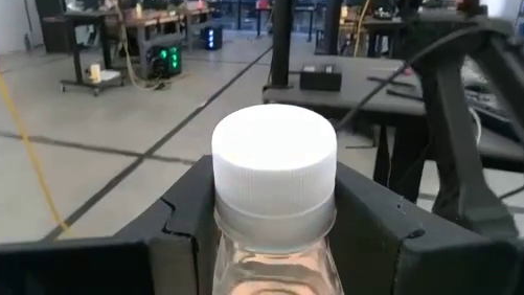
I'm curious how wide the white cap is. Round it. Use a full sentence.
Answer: To grasp the white cap, the gripper must open about 3 cm.
